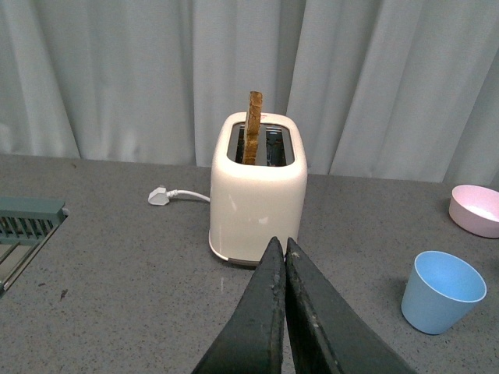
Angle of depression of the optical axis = 33°
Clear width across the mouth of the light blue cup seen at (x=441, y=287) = 68 mm
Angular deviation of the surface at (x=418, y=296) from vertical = 9°
